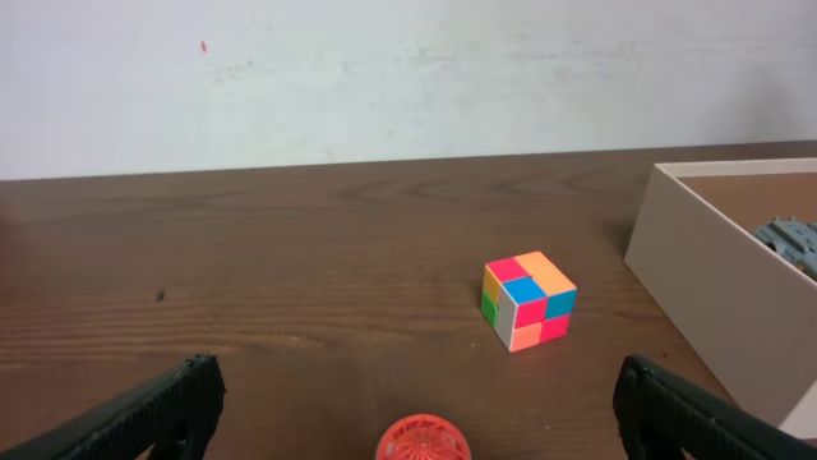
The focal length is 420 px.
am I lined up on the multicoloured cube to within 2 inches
no
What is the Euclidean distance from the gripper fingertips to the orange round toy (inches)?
About 6.2 inches.
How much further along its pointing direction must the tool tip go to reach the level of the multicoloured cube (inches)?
6.8 inches.
